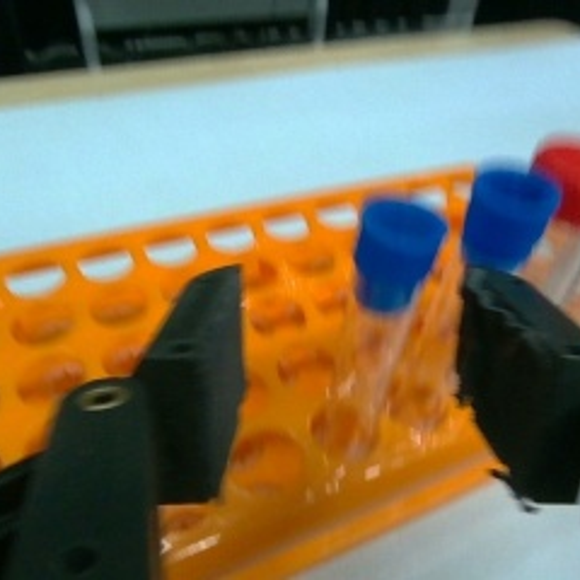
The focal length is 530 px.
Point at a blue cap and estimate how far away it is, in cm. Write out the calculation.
Position in the image: (402, 233)
Edges: (357, 244), (428, 267)
Apparent span = √((428 − 357)² + (267 − 244)²) = 75 px
True span ≈ 1.3 cm
Distance from the camera = focal length × true span ÷ apparent span = 530 × 1.3 ÷ 75 = 9.2 cm
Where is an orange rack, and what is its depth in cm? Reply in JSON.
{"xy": [25, 322], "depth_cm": 16.3}
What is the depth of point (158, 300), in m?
0.171
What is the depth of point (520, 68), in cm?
49.0
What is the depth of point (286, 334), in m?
0.167
